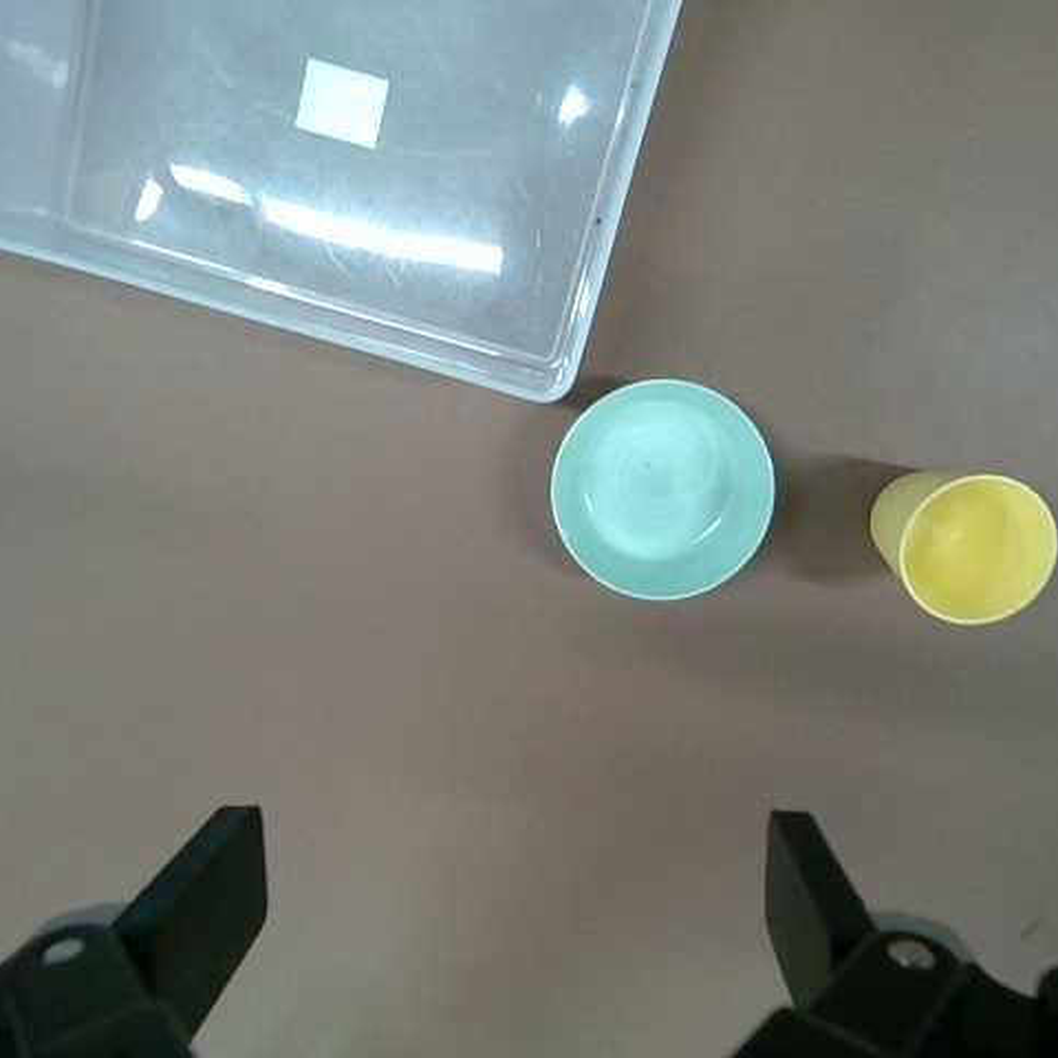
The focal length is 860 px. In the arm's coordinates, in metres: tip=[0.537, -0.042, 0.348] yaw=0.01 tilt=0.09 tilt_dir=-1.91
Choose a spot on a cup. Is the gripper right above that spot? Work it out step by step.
Cup: pixel (966, 541)
Going straight down, the gripper lands at: (568, 551)
Error right in the image ≈ 0.226 m
Error up in the image ≈ -0.002 m
Image right, in the arm's axes = (cos(yaw), sin(yaw)) = (cos(0.01), sin(0.01)) = (1.000, 0.010)
Image up, in the arm's axes = (-sin(yaw), cos(yaw)) = (-0.010, 1.000)
Move = error right × image right + error up × image up = 0.226 × (1.000, 0.010) + (-0.002) × (-0.010, 1.000) = (0.226, 0.000) m
Target = tip + move = (0.537, -0.042) + (0.226, 0.000) = (0.763, -0.042) m
Distance to move = √(0.226² + 0.000²) = 0.226 m
Lined up (within 0.02 m)? 0.226 ≥ 0.02, so no
